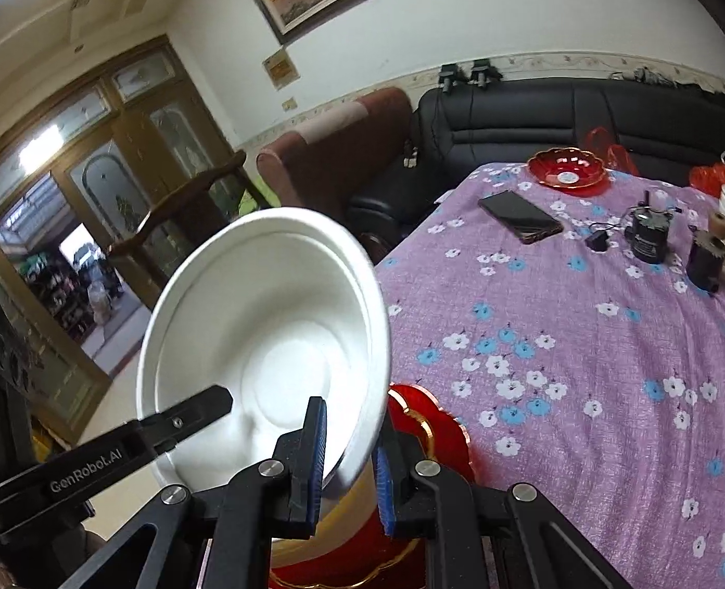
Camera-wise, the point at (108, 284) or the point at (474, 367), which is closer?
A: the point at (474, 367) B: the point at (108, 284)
A
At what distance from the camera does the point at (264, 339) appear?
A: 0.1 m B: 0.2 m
B
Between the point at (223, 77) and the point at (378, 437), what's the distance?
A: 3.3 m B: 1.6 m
A
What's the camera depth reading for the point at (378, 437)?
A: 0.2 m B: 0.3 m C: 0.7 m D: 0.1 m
D
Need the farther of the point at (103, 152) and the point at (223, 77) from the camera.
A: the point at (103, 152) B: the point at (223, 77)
B
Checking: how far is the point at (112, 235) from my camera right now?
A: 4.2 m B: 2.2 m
B
